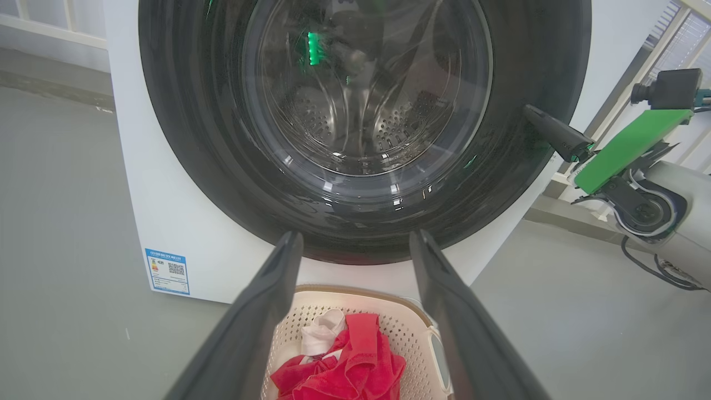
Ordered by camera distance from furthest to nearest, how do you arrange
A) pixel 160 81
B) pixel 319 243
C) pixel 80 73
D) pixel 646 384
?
pixel 80 73 → pixel 646 384 → pixel 319 243 → pixel 160 81

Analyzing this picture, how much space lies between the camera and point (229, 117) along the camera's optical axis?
32.7 centimetres

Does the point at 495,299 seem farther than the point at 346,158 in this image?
Yes

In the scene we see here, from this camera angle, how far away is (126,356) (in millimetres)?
440

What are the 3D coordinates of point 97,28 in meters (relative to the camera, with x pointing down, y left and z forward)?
(-0.776, 1.078, 1.034)

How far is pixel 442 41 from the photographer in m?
0.311

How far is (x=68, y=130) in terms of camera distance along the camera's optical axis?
2.960ft

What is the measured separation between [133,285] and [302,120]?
502 mm

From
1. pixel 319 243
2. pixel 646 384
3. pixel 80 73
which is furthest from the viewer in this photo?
pixel 80 73

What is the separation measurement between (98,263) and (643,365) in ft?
4.881

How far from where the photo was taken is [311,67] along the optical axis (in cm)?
34.6

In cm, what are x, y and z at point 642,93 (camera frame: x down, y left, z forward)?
(-10.0, -23.1, 20.6)

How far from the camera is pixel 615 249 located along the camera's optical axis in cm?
144.8

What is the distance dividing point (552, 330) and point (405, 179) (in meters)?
0.748

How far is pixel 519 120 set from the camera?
0.319 meters

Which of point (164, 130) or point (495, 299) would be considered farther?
point (495, 299)

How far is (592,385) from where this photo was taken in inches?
26.23

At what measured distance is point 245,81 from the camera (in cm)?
33.2

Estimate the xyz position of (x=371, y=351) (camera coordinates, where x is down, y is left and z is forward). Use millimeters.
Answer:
(195, -20, 386)

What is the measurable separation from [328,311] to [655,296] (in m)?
1.536

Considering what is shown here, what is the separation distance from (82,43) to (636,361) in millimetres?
2352

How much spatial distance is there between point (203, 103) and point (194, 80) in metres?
0.025
